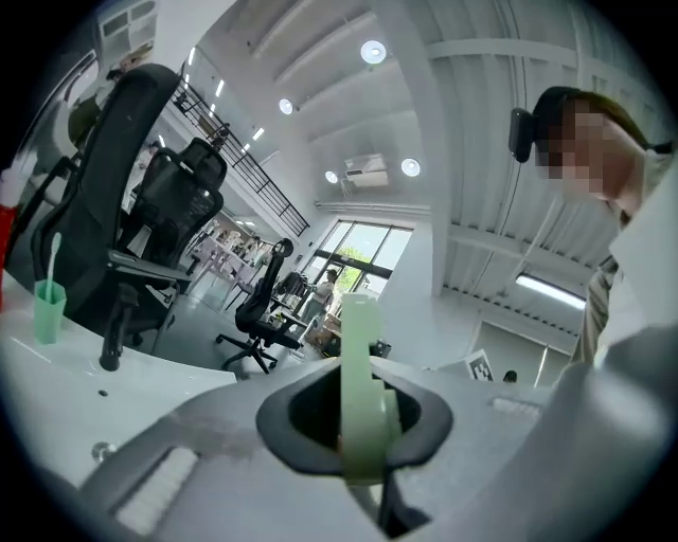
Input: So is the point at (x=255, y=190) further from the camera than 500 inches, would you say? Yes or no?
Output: No
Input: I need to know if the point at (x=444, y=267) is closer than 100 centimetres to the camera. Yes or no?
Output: No
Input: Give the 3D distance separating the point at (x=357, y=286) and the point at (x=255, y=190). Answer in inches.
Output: Estimated: 192.5 inches.
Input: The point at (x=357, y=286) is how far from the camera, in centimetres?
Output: The point at (x=357, y=286) sits about 463.5 centimetres away.
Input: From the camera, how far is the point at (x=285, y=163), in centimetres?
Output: Looks like 510.1 centimetres.
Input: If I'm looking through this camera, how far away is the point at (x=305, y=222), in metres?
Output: It's about 6.681 metres away.
